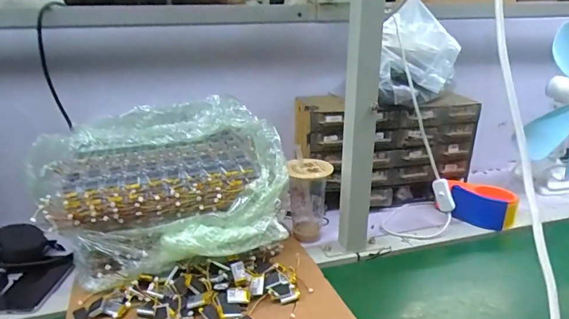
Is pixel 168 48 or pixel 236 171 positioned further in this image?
pixel 168 48

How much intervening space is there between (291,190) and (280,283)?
0.666 feet

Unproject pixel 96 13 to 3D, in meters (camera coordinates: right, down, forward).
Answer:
(-0.362, -0.280, 0.798)

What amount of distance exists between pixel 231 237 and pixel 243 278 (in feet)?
0.233

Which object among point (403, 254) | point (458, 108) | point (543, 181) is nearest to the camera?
point (403, 254)

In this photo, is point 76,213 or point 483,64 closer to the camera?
point 76,213

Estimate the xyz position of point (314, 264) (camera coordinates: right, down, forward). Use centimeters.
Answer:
(4.8, 16.9, 66.4)

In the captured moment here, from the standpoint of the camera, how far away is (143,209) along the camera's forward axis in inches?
22.98

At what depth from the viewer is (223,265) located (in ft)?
2.039

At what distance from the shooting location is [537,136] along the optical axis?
2.969 ft

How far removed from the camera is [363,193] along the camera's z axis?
0.675 meters

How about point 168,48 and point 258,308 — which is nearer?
point 258,308

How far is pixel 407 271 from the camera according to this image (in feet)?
2.222

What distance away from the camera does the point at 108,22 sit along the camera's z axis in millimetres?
847

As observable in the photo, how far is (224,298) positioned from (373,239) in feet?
0.992

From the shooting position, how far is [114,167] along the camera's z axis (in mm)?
656

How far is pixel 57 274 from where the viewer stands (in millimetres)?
661

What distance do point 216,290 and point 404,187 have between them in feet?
1.598

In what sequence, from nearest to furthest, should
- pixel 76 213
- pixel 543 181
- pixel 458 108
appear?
pixel 76 213 < pixel 458 108 < pixel 543 181

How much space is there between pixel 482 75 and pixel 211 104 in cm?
70.1

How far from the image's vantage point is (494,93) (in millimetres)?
1066

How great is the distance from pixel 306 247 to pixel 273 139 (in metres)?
0.199

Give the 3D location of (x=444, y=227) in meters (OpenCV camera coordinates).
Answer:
(0.300, 0.128, 0.776)
